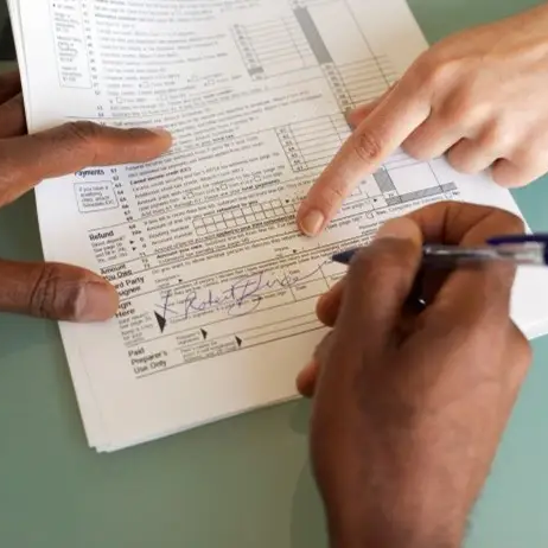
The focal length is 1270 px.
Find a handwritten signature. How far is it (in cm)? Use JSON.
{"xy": [231, 294], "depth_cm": 59.7}
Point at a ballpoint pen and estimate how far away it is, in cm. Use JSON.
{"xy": [505, 250], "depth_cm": 50.5}
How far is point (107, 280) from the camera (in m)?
0.59
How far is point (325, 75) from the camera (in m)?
0.68
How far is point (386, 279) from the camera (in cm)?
49.8
